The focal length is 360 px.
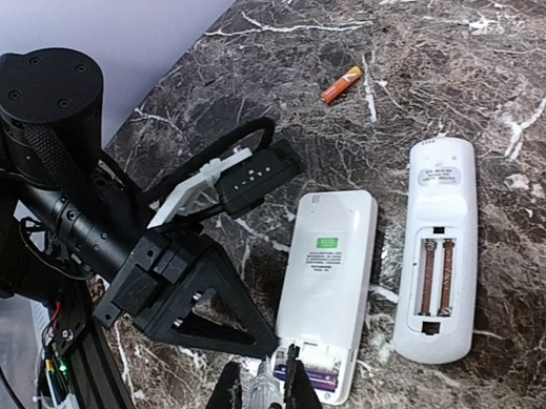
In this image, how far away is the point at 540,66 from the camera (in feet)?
0.700

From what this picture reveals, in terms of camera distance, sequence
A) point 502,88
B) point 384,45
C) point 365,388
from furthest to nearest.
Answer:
point 384,45 → point 502,88 → point 365,388

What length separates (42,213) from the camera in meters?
0.197

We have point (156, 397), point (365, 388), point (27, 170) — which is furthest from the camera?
point (156, 397)

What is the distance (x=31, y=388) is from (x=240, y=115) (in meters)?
0.439

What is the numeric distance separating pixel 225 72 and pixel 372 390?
0.381 meters

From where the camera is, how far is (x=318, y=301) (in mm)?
217

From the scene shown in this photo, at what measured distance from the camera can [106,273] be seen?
20.0cm

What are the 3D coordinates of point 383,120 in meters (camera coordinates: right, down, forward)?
(0.088, -0.066, 0.273)

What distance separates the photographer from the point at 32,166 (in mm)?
156

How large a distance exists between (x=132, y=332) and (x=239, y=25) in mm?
416

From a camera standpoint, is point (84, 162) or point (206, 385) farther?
point (206, 385)

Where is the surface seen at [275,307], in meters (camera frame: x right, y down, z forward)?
(0.002, 0.073, 0.250)

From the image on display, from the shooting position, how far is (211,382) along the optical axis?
0.246 m

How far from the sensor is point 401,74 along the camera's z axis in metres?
0.283

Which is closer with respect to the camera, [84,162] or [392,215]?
[84,162]

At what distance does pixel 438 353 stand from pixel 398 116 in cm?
17.8

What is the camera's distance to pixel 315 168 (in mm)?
287

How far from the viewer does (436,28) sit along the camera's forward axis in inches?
11.13

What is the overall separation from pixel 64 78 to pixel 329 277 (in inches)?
7.43

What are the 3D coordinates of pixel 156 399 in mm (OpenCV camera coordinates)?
(-97, 165, 263)

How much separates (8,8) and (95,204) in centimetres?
42.5

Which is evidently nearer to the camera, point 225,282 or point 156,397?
point 225,282
